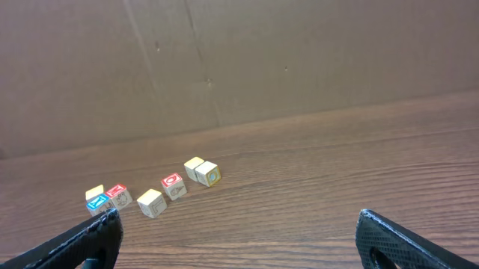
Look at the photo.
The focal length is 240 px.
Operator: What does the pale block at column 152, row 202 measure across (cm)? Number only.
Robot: 4
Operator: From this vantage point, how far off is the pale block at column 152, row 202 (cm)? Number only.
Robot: 38
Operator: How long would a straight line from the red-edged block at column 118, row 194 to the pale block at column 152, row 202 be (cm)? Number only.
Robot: 8
